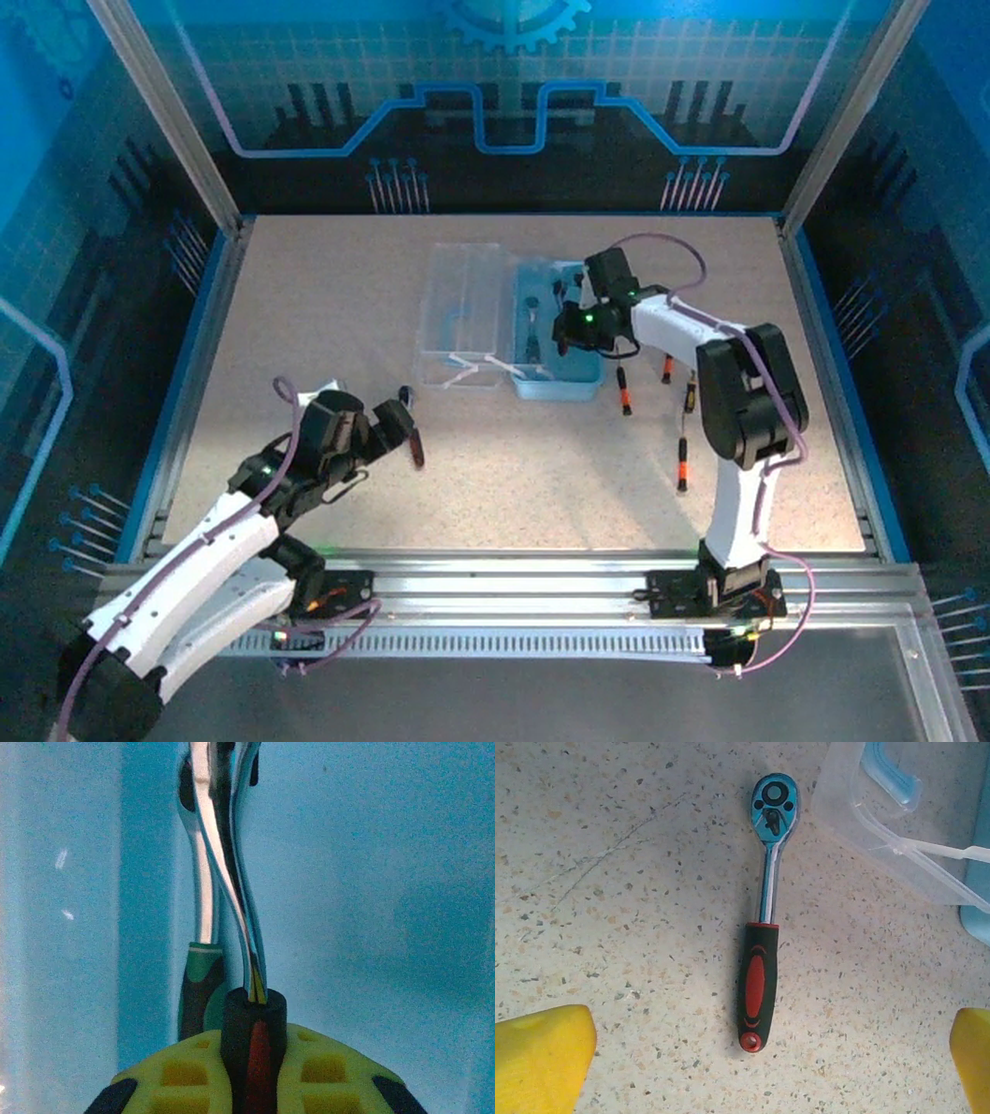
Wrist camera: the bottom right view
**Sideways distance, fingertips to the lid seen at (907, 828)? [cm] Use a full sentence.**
With respect to the gripper tips, the lateral displacement of the lid seen at (907, 828) is 10.3 cm to the right.

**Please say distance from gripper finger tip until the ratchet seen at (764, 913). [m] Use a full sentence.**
The ratchet seen at (764, 913) lies roughly 0.105 m from the fingertips.

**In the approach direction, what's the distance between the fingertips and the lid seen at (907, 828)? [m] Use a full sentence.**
The approach-axis offset between the TCP and the lid seen at (907, 828) is 0.205 m.

